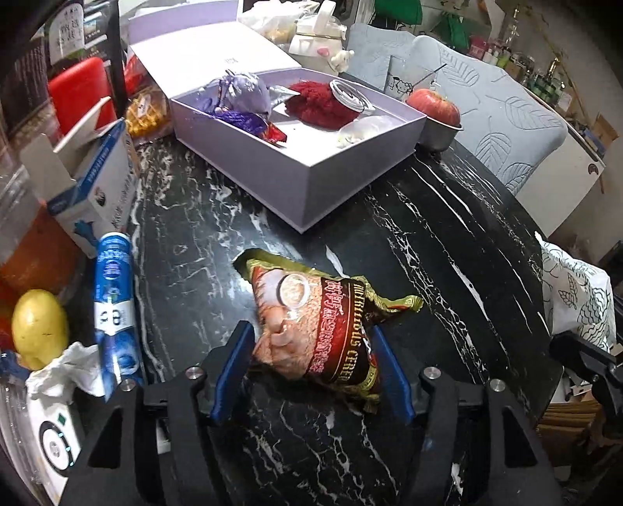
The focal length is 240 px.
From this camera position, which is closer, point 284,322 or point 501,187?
point 284,322

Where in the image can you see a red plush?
[319,104]

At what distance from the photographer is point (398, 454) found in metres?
0.100

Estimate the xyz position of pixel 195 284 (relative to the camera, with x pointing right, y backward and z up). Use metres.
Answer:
(-0.076, -0.145, -0.014)

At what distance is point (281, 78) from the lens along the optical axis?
28.2cm

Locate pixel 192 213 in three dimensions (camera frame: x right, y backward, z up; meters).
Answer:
(-0.097, -0.177, 0.041)

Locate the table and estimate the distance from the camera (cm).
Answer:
(447,233), 19.8 cm

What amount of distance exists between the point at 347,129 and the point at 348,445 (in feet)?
0.927

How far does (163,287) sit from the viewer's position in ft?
0.460

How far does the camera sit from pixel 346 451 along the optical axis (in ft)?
0.331

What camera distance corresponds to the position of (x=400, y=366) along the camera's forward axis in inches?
3.10

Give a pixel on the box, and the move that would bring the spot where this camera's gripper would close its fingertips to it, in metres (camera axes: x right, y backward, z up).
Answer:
(350, 171), offset (0.031, -0.040, 0.105)

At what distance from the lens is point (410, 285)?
0.163m

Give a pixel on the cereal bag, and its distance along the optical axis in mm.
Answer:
(311, 311), 85 mm

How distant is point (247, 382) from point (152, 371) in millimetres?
60

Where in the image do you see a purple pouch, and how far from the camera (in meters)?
[245, 93], 0.177 meters

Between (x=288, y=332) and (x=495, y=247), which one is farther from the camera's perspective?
(x=495, y=247)

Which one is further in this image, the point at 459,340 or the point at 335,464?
the point at 459,340

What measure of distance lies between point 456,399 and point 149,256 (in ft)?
0.651

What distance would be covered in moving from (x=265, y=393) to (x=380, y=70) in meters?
0.969

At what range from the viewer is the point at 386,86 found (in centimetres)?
32.5

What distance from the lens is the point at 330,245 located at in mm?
174
